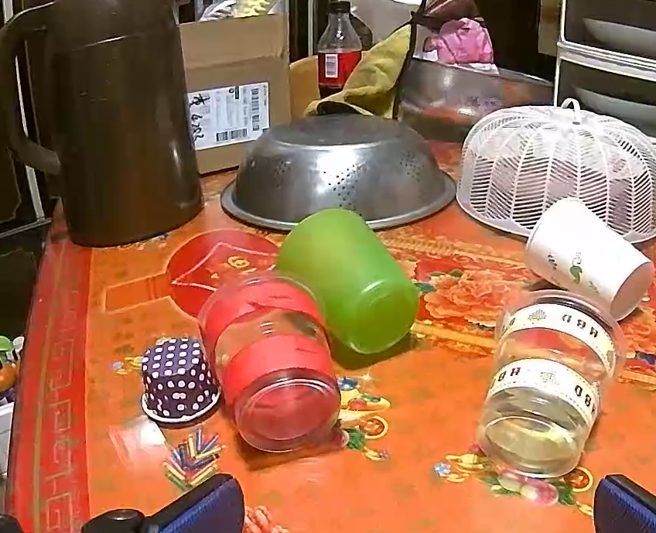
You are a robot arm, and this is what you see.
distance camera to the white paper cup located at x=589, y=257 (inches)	14.5
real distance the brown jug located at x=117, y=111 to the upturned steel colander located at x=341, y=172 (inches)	8.8
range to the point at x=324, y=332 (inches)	11.8
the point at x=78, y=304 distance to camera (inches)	17.8
